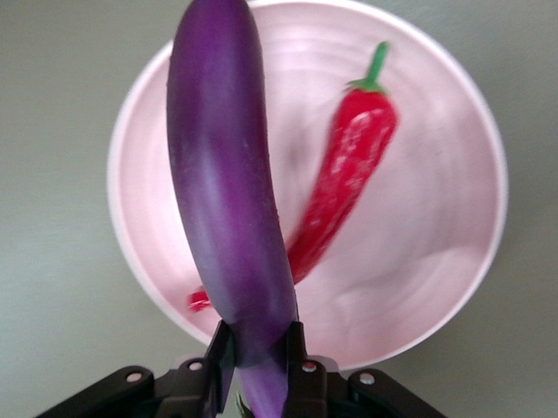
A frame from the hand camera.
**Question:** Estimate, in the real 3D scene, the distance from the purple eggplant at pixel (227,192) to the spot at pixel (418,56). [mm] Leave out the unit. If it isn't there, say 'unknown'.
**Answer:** 101

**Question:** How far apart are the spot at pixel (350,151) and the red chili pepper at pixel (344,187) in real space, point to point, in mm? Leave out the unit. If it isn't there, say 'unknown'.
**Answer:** 18

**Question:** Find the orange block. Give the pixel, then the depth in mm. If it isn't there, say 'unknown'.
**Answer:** unknown

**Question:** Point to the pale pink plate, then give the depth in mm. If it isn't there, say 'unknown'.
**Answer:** (436,226), 178 mm

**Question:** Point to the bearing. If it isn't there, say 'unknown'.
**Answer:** unknown

